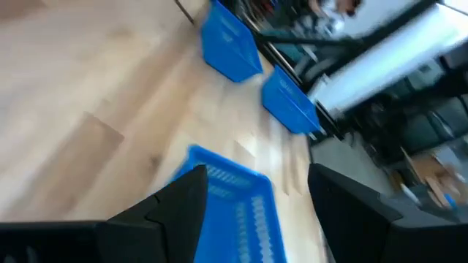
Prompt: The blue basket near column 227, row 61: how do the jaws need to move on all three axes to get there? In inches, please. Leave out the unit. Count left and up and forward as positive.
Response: 1.1, 1.2, 14.1

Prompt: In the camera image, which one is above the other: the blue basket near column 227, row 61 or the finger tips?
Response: the blue basket near column 227, row 61

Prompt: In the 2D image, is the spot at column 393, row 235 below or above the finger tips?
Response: below

